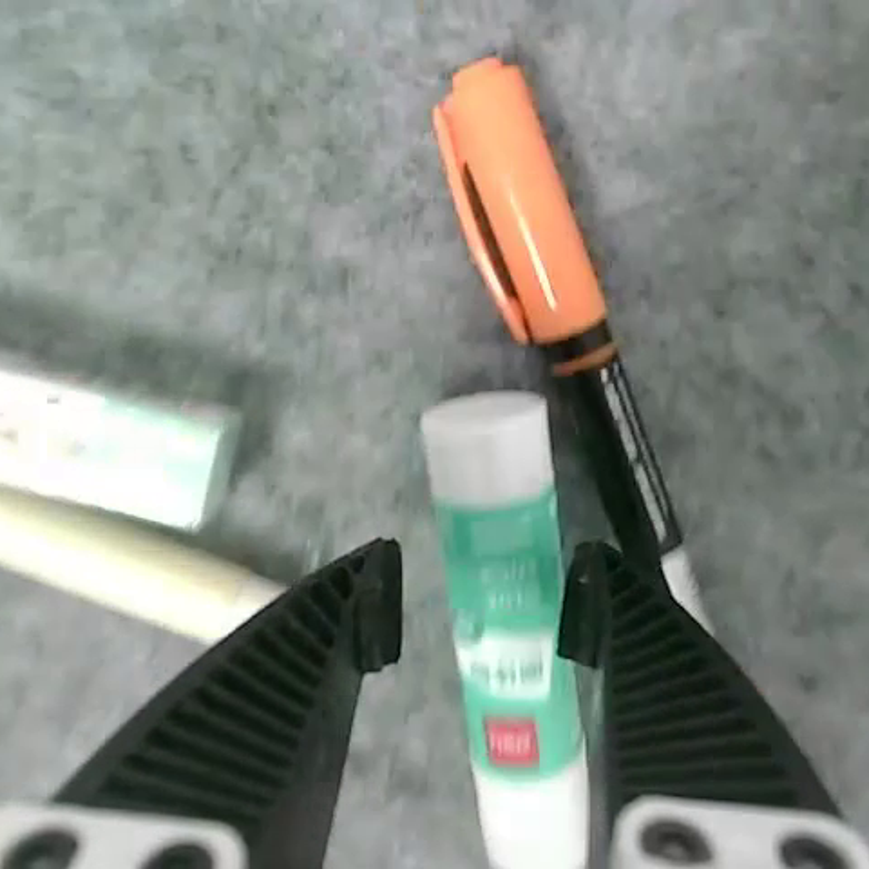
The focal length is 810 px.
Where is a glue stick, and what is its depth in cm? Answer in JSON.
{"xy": [498, 507], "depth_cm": 12.1}
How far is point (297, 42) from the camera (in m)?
0.126
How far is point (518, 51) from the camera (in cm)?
12.7
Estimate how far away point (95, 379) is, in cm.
13.4
